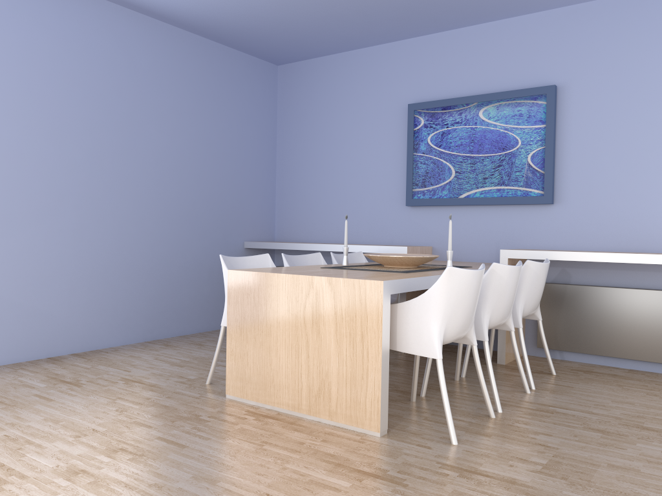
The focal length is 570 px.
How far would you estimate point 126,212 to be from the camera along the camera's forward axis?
15.1 ft

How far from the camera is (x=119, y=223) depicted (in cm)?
456

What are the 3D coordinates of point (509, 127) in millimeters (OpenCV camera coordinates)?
(1418, -956, 4548)

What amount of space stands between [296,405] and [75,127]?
275 centimetres

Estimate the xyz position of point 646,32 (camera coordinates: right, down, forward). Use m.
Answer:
(2.23, -1.52, 4.05)

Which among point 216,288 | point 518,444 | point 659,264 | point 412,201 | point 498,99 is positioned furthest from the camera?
point 216,288

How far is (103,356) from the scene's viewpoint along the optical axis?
4.21 meters

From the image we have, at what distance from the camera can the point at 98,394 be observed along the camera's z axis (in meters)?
3.22

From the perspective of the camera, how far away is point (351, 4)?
4406 millimetres

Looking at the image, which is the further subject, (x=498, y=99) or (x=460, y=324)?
(x=498, y=99)

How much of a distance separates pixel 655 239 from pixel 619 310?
0.56 metres

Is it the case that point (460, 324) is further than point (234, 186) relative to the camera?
No

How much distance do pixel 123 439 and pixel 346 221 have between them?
198cm

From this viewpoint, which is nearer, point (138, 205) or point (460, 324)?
point (460, 324)

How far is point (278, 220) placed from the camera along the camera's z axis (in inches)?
238

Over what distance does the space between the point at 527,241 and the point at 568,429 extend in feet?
6.64

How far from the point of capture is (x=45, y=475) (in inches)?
84.8

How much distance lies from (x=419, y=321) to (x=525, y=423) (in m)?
0.79

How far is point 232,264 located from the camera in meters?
3.60

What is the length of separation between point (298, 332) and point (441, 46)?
320 centimetres

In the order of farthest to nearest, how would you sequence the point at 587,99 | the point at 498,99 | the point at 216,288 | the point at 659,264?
1. the point at 216,288
2. the point at 498,99
3. the point at 587,99
4. the point at 659,264

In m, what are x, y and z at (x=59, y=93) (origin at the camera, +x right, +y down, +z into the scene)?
(-1.96, -1.11, 4.13)

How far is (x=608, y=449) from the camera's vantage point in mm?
2532
